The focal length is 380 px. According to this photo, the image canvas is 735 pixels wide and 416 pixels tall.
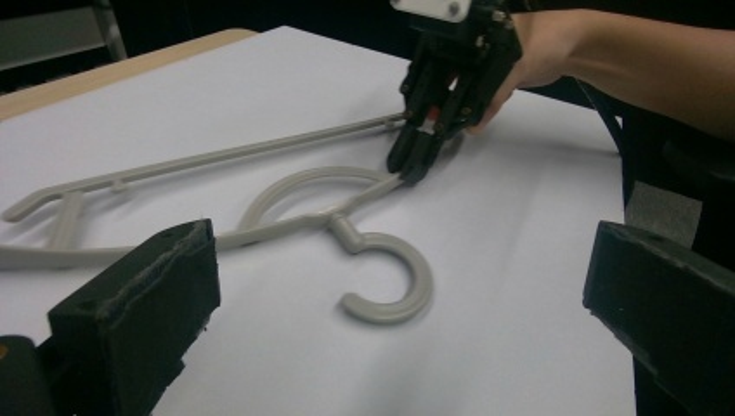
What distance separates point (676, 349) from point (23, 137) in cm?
42.7

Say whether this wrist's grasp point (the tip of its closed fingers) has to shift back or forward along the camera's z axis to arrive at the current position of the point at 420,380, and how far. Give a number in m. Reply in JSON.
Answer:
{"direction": "forward", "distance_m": 0.078}

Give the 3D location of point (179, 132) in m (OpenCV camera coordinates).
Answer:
(-0.169, -0.068, 0.339)

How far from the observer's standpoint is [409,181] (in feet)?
0.981

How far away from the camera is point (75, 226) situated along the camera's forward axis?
244 millimetres

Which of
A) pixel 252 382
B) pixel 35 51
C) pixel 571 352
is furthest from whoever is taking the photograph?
pixel 35 51

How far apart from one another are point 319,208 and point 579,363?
0.187 meters

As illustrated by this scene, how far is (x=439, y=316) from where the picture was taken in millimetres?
221

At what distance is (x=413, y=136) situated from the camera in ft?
0.976

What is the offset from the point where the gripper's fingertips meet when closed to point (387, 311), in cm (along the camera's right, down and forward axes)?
(0.2, 5.3, 10.4)

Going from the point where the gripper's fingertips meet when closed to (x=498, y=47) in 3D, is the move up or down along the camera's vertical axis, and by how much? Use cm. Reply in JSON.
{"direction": "up", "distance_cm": 11.9}

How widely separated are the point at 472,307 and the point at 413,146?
0.431 ft

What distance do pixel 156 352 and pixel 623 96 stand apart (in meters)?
0.397

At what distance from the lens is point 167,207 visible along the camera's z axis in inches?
10.49

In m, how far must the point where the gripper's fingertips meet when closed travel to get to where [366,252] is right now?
0.144

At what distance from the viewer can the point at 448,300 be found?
0.756ft

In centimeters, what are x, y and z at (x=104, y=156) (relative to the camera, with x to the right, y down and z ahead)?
(-21.2, -4.1, 30.3)

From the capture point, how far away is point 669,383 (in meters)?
0.070

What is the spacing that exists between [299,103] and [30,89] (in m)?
0.295

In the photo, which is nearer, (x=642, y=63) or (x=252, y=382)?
(x=252, y=382)

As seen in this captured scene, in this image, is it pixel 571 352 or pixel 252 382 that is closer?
pixel 252 382

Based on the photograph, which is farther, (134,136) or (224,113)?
(224,113)

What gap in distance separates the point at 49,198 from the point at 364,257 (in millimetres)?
222

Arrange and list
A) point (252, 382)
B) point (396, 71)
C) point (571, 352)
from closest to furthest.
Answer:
point (252, 382) → point (571, 352) → point (396, 71)

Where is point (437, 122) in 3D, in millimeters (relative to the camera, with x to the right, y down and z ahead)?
(55, -65, 285)

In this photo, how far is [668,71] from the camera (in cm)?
30.9

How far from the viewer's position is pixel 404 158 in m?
0.301
